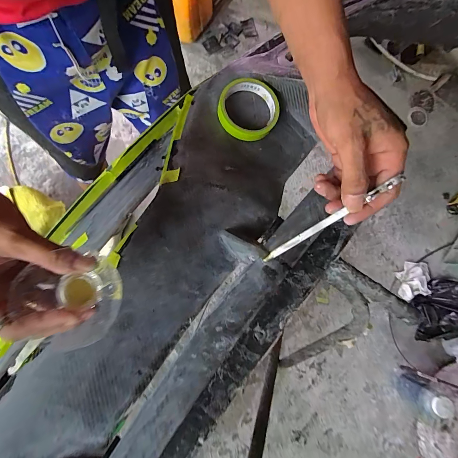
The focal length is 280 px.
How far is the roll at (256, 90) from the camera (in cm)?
40.4
